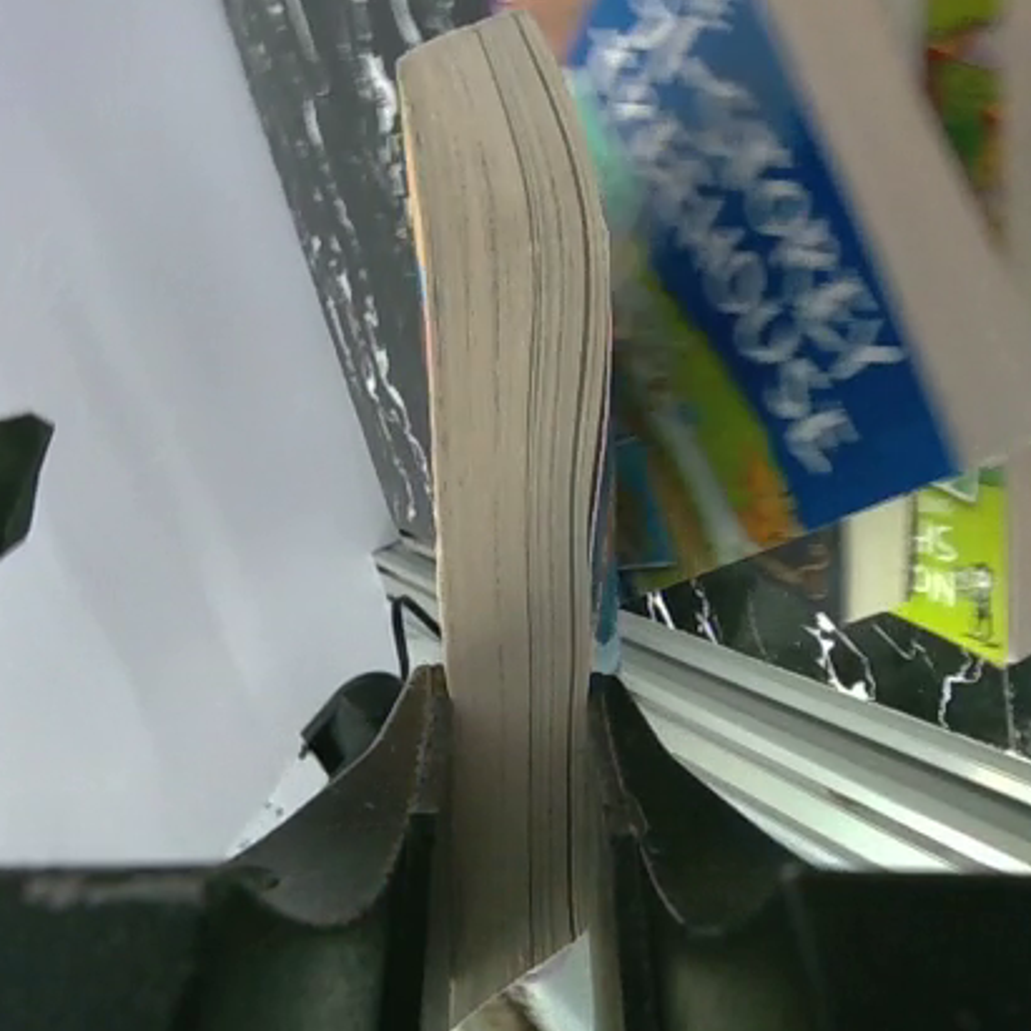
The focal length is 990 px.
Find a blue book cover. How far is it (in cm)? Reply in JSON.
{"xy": [773, 412], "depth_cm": 21.1}
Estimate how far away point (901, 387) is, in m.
0.175
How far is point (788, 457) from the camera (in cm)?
21.2
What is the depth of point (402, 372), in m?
0.676
